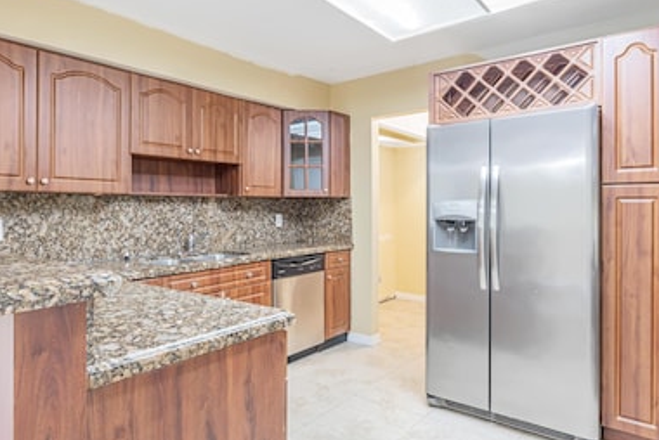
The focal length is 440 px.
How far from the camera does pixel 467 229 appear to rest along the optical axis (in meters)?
2.69

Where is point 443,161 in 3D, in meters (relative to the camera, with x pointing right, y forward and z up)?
(0.70, 2.72, 0.37)

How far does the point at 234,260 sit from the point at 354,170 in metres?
1.52

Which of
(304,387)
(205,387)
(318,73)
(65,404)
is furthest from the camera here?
(318,73)

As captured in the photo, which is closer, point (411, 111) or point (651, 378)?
point (651, 378)

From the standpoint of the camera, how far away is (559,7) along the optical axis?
252cm

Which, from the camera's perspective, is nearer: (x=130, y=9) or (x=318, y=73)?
(x=130, y=9)

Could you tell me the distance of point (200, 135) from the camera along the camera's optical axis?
3124 mm

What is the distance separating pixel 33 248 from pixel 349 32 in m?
2.42

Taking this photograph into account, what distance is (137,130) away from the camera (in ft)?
8.99

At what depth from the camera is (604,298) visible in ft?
7.89

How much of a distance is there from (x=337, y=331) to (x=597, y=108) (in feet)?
8.92

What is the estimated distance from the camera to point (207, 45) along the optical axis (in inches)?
120

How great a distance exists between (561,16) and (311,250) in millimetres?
2437

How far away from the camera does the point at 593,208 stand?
2.29 meters

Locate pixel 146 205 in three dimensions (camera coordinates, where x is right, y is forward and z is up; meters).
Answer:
(-1.37, 3.22, 0.12)

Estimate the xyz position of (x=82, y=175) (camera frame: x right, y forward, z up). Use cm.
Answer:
(-144, 248, 26)

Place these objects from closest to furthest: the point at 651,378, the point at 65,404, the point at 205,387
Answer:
the point at 65,404 → the point at 205,387 → the point at 651,378

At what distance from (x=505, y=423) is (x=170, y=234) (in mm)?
2597

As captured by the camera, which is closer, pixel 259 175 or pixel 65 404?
pixel 65 404

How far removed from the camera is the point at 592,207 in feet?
7.51

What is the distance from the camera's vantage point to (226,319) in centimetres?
107

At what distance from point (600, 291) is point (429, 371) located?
1.11m
